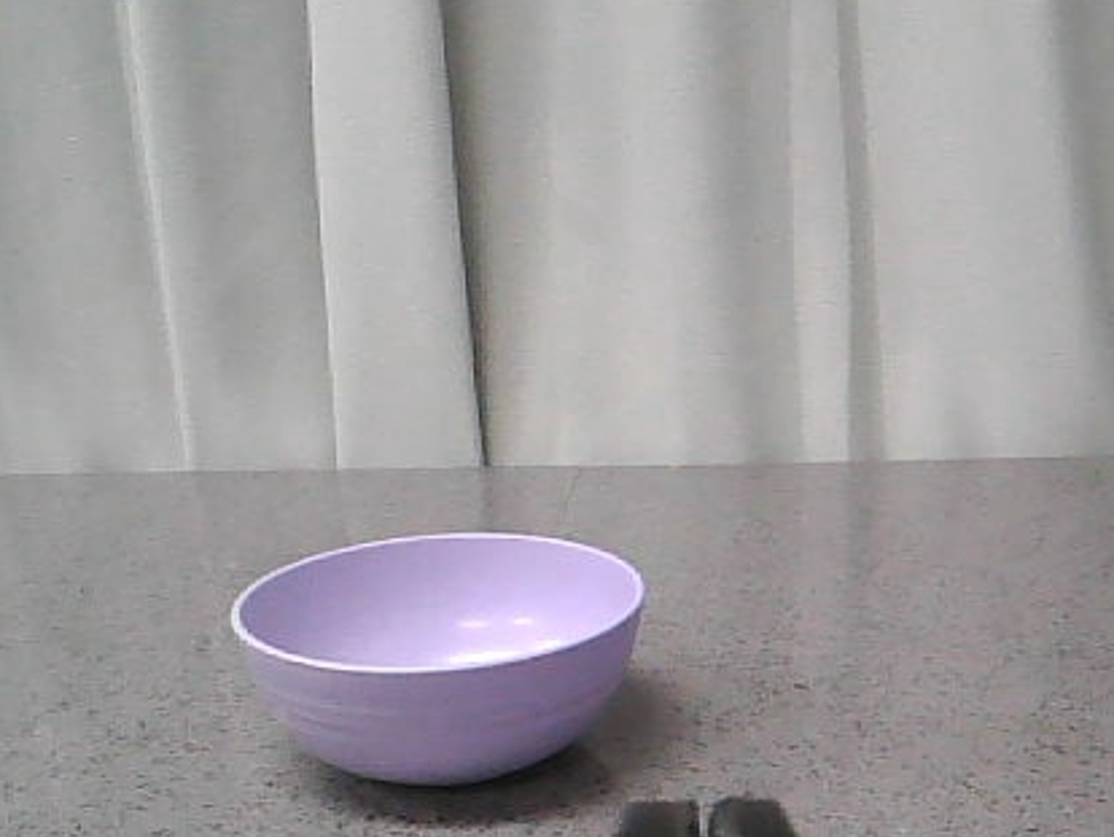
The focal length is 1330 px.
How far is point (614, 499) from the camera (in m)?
0.781
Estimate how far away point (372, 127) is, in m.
0.793
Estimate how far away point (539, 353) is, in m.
0.856
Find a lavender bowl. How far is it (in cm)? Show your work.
Location: (404, 695)
Edge pixels: (248, 659), (628, 659)
Size in the image = 628 − 248 = 380 px
True size ≈ 11.4 cm
Distance = focal length × true size ÷ size in the image = 1330 × 11.4 ÷ 380 = 39.9 cm
